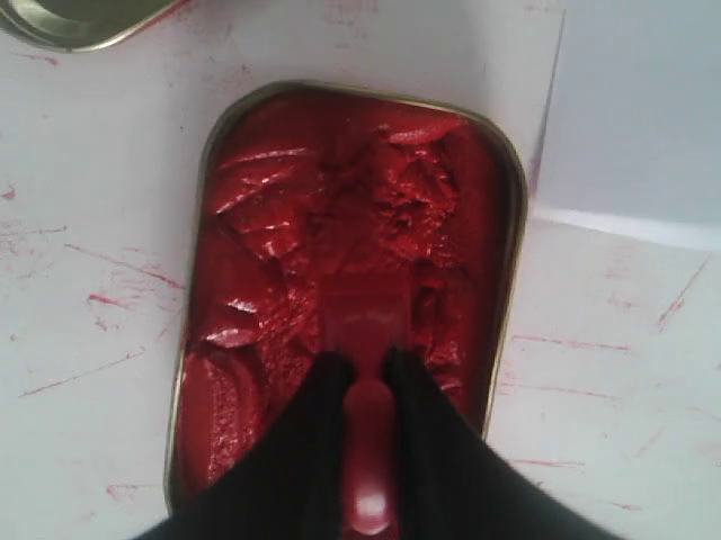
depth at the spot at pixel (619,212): 16.3cm
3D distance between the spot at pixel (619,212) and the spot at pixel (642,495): 8.9cm
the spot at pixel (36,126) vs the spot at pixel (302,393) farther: the spot at pixel (36,126)
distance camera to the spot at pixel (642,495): 17.4cm
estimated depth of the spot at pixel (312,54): 15.5cm
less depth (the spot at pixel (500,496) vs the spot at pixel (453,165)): the spot at pixel (500,496)
